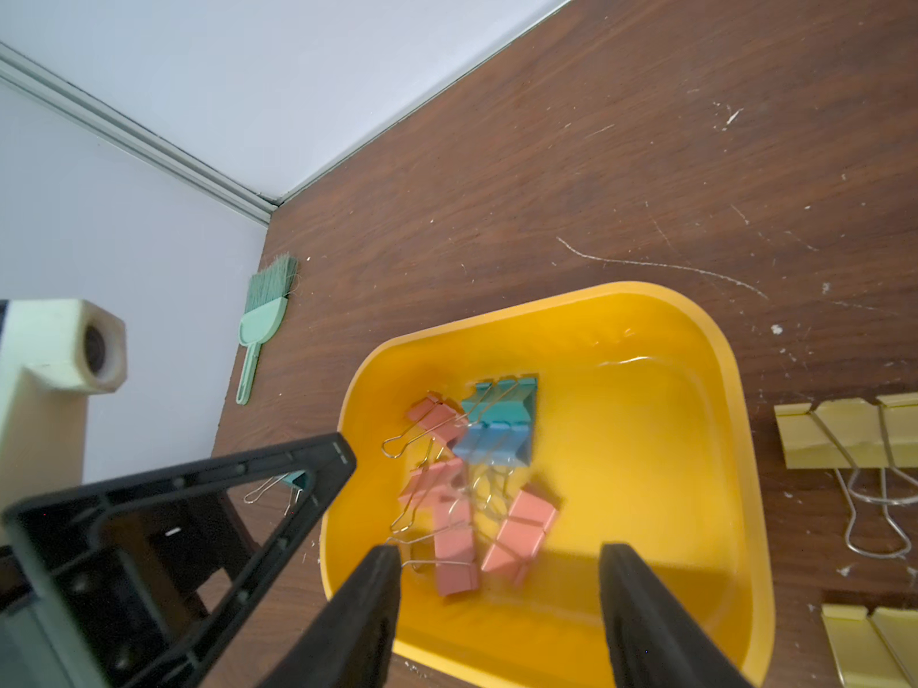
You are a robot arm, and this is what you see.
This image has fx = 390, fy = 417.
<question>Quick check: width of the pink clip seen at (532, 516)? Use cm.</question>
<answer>2.6 cm</answer>
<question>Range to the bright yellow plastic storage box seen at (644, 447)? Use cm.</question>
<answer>21.8 cm</answer>
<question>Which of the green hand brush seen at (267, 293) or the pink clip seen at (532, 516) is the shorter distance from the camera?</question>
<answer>the pink clip</answer>
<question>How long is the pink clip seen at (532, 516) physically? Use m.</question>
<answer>0.049 m</answer>
